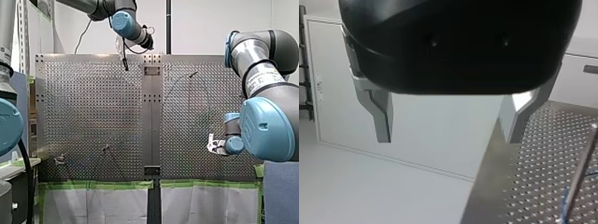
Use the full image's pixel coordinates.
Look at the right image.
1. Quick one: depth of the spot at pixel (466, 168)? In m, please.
1.61 meters
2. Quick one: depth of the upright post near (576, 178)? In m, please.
0.43 meters
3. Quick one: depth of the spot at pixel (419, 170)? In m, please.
1.67 meters
